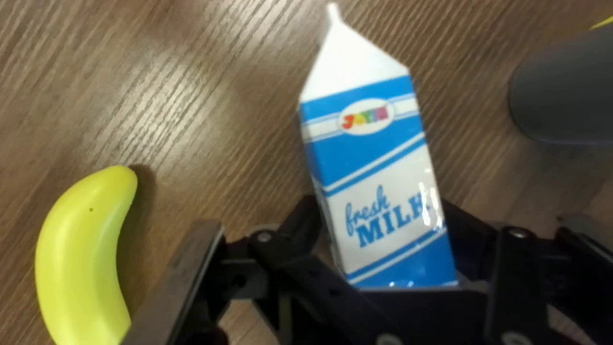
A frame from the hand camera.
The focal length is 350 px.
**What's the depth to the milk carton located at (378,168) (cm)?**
12.5 centimeters

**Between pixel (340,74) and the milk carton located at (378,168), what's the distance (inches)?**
1.4 inches

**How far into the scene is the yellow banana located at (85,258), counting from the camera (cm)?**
14.6 centimeters

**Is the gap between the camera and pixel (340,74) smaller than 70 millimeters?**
Nope

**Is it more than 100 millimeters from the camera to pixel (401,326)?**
Nope

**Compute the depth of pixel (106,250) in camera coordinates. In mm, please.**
151 millimeters

